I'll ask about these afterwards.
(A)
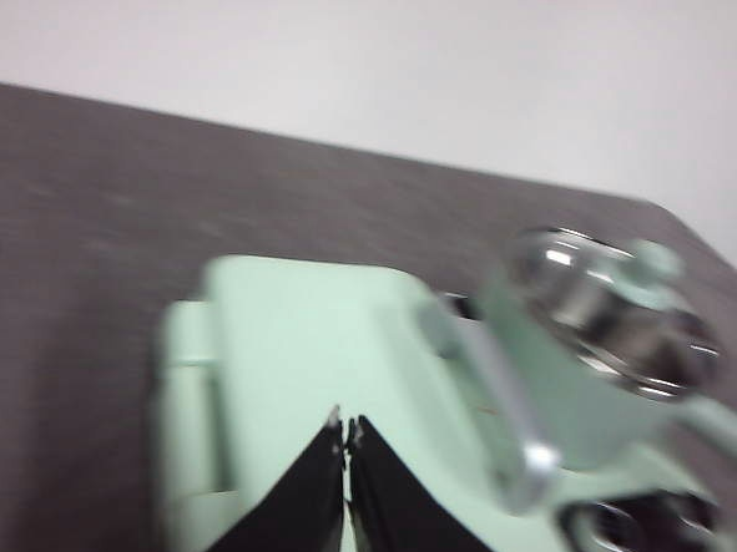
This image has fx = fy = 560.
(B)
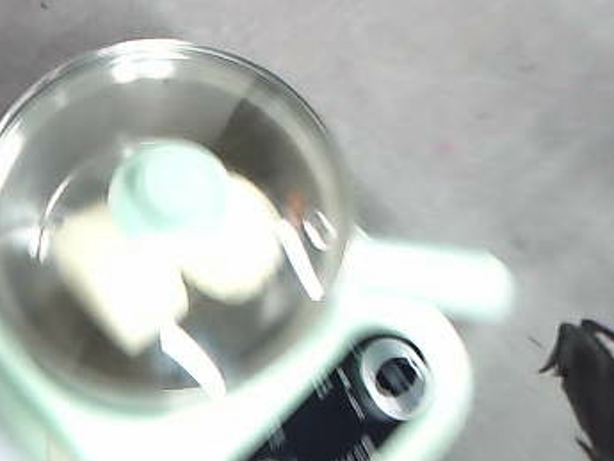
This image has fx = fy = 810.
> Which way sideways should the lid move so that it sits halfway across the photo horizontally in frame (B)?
Right
